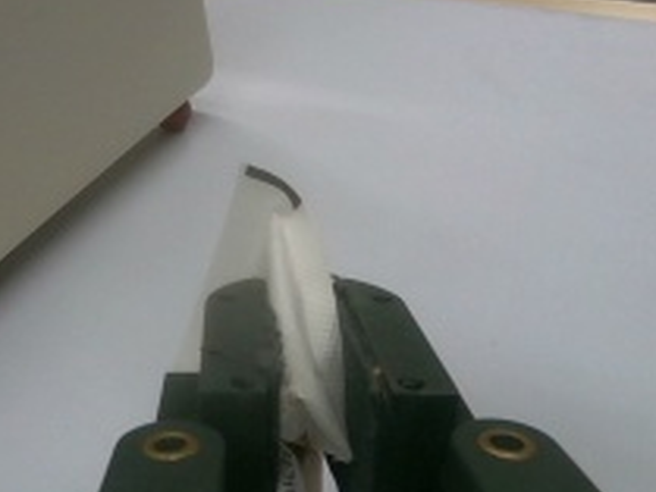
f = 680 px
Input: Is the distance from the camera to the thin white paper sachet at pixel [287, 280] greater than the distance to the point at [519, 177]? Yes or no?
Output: No.
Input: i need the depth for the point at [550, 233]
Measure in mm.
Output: Around 242 millimeters.
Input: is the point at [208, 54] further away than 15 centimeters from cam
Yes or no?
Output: Yes.
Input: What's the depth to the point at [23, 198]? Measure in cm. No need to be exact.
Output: Around 22 centimeters.
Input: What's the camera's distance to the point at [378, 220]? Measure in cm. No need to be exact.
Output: Around 25 centimeters.
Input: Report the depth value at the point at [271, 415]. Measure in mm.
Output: Around 77 millimeters.
